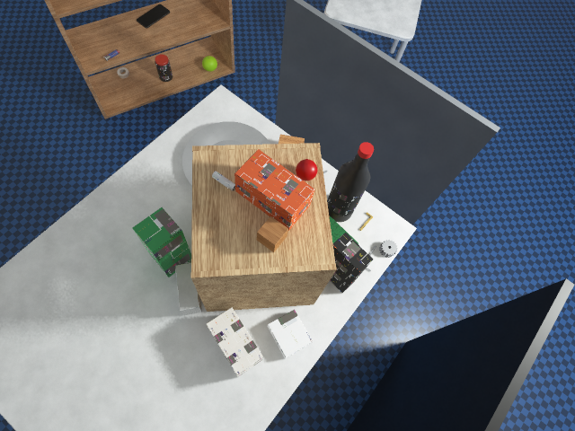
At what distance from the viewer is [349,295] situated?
1.052 m

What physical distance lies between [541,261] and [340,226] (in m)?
1.484

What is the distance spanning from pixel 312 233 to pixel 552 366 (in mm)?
1681

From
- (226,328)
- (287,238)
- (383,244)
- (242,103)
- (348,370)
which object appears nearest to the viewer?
(287,238)

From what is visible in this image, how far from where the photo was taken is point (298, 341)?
3.171ft

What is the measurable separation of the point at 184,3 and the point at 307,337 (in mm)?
1865

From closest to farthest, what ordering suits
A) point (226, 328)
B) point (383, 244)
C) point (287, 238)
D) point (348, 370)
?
point (287, 238) < point (226, 328) < point (383, 244) < point (348, 370)

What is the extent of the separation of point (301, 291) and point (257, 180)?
282 mm

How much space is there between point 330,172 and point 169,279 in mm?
519

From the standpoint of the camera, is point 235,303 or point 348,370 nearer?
point 235,303

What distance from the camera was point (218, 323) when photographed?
92.1 centimetres

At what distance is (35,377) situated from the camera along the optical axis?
0.921 metres

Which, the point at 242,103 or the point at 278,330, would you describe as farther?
the point at 242,103

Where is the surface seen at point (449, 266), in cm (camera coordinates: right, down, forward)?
(77.4, 24.2, 202.0)

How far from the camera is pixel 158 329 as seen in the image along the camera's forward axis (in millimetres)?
983

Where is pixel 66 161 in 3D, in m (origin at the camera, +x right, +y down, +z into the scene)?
(-1.085, -0.267, 2.082)

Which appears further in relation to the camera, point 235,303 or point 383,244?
point 383,244

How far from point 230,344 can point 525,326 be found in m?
0.648

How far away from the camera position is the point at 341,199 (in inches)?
40.10

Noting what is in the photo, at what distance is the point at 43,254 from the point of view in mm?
1032

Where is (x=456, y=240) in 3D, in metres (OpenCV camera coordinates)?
(0.832, 0.121, 2.079)

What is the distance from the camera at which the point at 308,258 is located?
0.769 metres

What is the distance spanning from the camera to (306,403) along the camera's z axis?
67.89 inches
